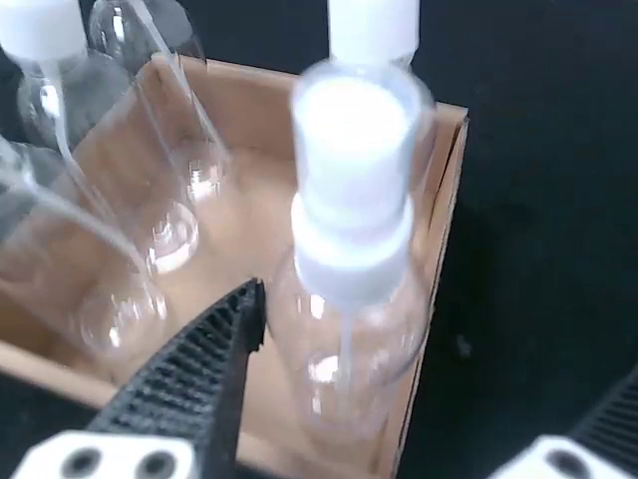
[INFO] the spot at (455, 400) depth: 7 in
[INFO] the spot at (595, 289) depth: 8 in
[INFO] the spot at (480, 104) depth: 10 in
